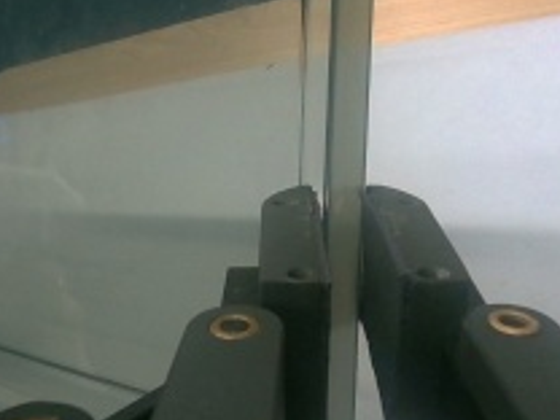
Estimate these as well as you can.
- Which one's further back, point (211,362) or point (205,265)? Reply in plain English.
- From the camera's viewpoint, the farther of point (211,362) and point (205,265) is point (205,265).
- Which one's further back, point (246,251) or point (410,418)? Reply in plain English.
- From the camera's viewpoint, the farther of point (246,251) and point (410,418) is point (246,251).
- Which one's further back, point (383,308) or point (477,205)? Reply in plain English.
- From the camera's viewpoint, the farther of point (383,308) and point (477,205) is point (477,205).
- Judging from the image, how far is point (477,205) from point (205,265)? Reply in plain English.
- A straight line from point (477,205) to point (205,265) would be 83 mm long.
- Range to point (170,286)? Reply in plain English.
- Seen from the camera, point (170,286) lies at a depth of 158 mm.
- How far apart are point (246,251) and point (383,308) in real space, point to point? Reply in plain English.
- The distance from point (246,251) to point (383,308) is 59 mm.
